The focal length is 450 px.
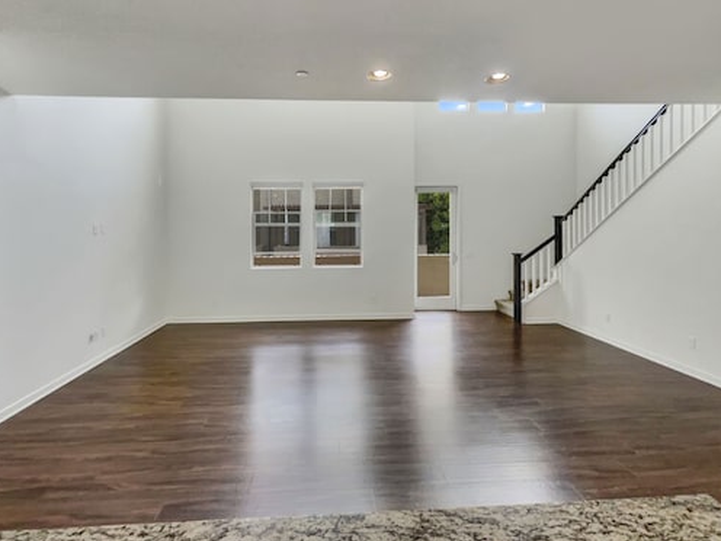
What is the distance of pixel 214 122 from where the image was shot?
7.18 m

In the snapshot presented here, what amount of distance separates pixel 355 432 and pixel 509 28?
2.75 meters

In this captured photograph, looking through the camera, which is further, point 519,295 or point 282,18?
point 519,295

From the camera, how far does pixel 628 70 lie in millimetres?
3128

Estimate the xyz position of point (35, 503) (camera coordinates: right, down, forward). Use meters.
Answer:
(-1.74, 1.24, 2.39)

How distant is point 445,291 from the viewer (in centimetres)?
865

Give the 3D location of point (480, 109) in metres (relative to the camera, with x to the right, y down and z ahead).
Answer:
(2.17, -2.93, 8.26)

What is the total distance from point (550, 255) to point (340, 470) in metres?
5.94

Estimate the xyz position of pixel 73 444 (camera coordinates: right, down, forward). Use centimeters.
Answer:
(-196, 118, 306)

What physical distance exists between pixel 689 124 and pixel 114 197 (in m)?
6.26

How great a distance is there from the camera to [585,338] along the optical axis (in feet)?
20.5

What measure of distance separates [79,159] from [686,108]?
619 cm

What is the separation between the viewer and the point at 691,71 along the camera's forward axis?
3.19 m

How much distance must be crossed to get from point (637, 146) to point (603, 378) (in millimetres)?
2886

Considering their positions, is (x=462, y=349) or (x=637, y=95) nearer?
(x=637, y=95)

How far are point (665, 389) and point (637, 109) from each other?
14.5 feet

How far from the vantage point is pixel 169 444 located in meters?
3.09

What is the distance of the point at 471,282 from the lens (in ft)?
27.6

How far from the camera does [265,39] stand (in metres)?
2.52

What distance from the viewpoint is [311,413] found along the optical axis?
12.0 feet

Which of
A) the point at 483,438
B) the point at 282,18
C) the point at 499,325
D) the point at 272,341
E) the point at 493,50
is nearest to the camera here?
the point at 282,18

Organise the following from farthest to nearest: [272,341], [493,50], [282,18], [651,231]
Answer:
[272,341] → [651,231] → [493,50] → [282,18]

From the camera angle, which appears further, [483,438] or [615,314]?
[615,314]
